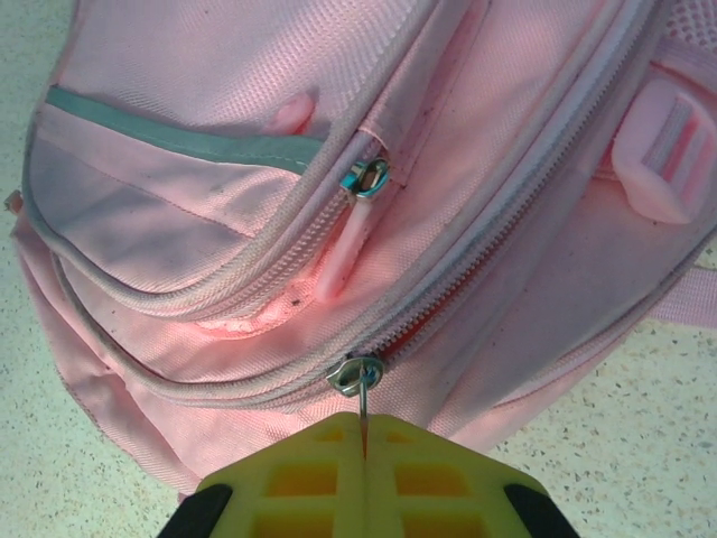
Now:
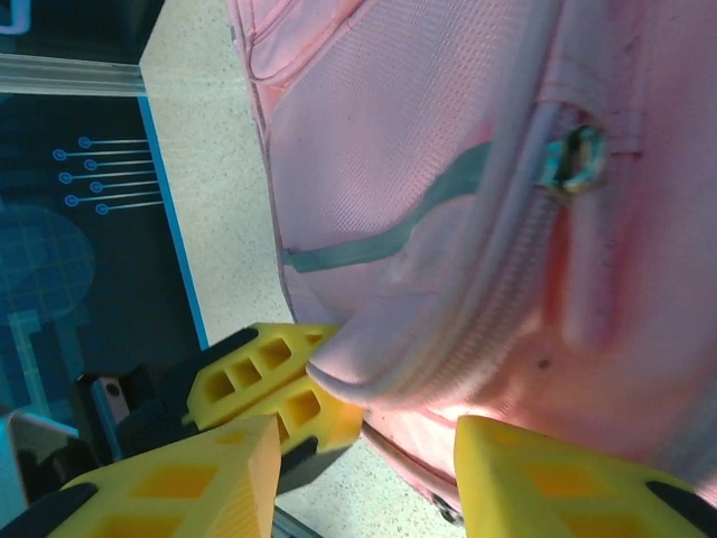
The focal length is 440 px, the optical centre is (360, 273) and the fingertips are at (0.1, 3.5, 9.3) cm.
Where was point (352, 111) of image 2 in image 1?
[211, 7]
